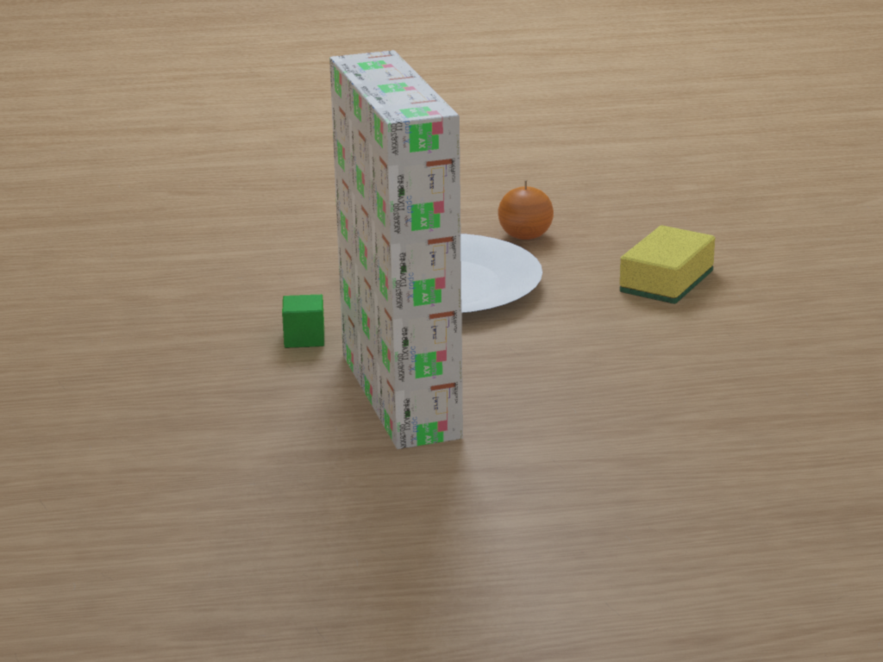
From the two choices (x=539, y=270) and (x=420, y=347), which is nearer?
(x=420, y=347)

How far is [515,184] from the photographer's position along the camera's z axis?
2049mm

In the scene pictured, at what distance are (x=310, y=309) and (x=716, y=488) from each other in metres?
0.45

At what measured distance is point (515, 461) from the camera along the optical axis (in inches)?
57.28

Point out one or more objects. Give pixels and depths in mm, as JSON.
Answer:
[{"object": "box", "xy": [399, 244], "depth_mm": 1394}]

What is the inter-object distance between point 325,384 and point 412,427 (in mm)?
148

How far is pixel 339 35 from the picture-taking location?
2.63 meters

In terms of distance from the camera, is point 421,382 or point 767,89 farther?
point 767,89

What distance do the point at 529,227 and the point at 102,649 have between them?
2.627 ft

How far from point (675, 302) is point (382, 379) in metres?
0.38

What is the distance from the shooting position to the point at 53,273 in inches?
72.00

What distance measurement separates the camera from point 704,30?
8.629 ft

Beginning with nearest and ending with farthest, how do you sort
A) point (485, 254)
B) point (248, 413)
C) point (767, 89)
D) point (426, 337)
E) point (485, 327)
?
point (426, 337)
point (248, 413)
point (485, 327)
point (485, 254)
point (767, 89)

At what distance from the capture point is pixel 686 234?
1797mm

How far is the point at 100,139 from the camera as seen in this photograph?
7.277ft

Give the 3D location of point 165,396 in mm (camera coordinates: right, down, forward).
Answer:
(-254, 61, 1571)

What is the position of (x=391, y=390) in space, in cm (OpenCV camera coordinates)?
(-4.3, 5.1, 146.6)

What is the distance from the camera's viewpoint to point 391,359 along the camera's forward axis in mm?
1449
